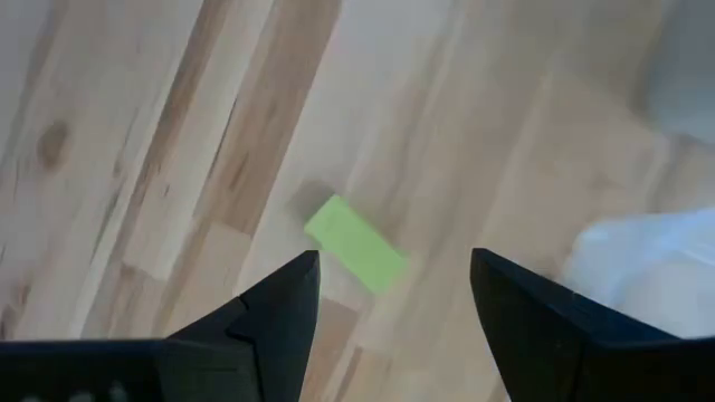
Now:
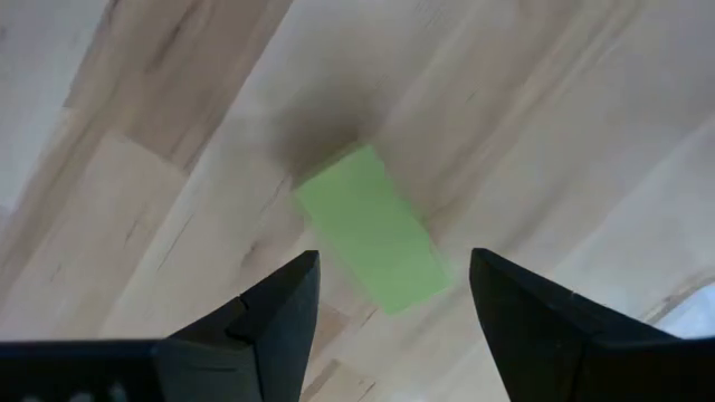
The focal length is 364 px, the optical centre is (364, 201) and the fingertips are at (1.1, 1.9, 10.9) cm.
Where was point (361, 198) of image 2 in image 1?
[341, 222]
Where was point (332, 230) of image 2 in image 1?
[333, 247]
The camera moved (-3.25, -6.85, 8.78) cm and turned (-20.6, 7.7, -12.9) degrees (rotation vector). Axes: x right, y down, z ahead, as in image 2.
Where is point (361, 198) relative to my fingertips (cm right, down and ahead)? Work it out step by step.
Match in image 1: (341, 222)
Lens distortion: small
Corrected for the turn = (341, 222) rotated by (20.6, -7.7, 12.9) degrees = (300, 76)
Disparity in y = 76 − 198 = -122 px
Pixels from centre = 76 − 201 = -125 px
Depth = (focal length × move down − pixels from centre × move ahead) ÷ disparity = (364 × (-6.85) − (-125) × 8.78) ÷ (-122) = (-2493.4 − (-1097.5)) ÷ (-122) = -1395.9 ÷ (-122) = 11.4 cm
Right of the camera = (x − centre x) × depth ÷ focal length = (361 − 364) × 11.4 ÷ 364 = -0.1 cm
Down from the camera = (y − centre y) × depth ÷ focal length = (198 − 201) × 11.4 ÷ 364 = -0.1 cm
Offset = (right, down, depth) − fingertips = (-0.1, -0.1, 11.4) − (1.1, 1.9, 10.9) = (-1.2, -2.0, 0.5) cm
Between the fingers? maybe
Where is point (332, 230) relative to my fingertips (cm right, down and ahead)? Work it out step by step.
Match in image 1: (333, 247)
Lens distortion: small
Corrected for the turn = (333, 247) rotated by (20.6, -7.7, 12.9) degrees = (287, 100)
Disparity in y = 100 − 230 = -130 px
Pixels from centre = 100 − 201 = -101 px
Depth = (focal length × move down − pixels from centre × move ahead) ÷ disparity = (364 × (-6.85) − (-101) × 8.78) ÷ (-130) = (-2493.4 − (-886.78)) ÷ (-130) = -1606.62 ÷ (-130) = 12.4 cm
Right of the camera = (x − centre x) × depth ÷ focal length = (332 − 364) × 12.4 ÷ 364 = -1.1 cm
Down from the camera = (y − centre y) × depth ÷ focal length = (230 − 201) × 12.4 ÷ 364 = 1.0 cm
Offset = (right, down, depth) − fingertips = (-1.1, 1.0, 12.4) − (1.1, 1.9, 10.9) = (-2.2, -0.9, 1.5) cm
Between the fingers? no
